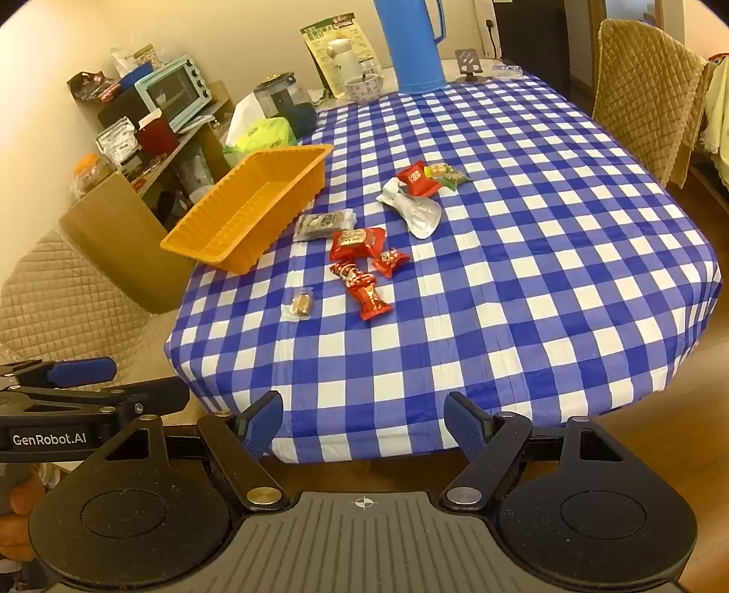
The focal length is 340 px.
the spot at 586,96 vs the spot at 385,63 farther:
the spot at 586,96
depth to the spot at 159,283:
1098 millimeters
nearer item, the spot at 431,400 vs the spot at 217,138:
the spot at 431,400
measured depth of the spot at 443,325:
334 millimeters
sensor-to-spot at 191,448 distance:
80 millimeters
dist the spot at 159,283 to the spot at 191,448:
1248 millimeters
dist the spot at 443,325 to the spot at 385,63:
1318 millimeters
